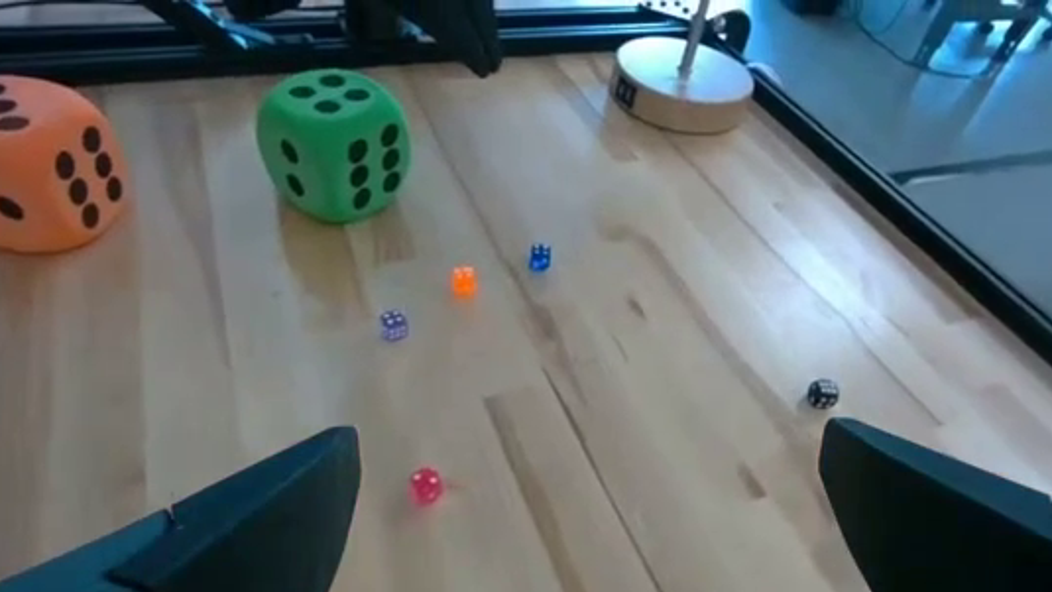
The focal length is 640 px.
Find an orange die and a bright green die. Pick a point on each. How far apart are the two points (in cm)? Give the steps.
Orange die: pixel (463, 274), depth ≈ 42.9 cm
Bright green die: pixel (333, 128), depth ≈ 41.1 cm
Offset across the image ≈ 12.3 cm
Depth offset = 42.9 - 41.1 = 1.8 cm
Straight-line distance = √(offset across the image² + depth offset²) = √(12.3² + 1.8²) = 12.4 cm
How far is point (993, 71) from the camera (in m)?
3.229
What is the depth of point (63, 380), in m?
0.351
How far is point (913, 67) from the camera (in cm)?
316.0
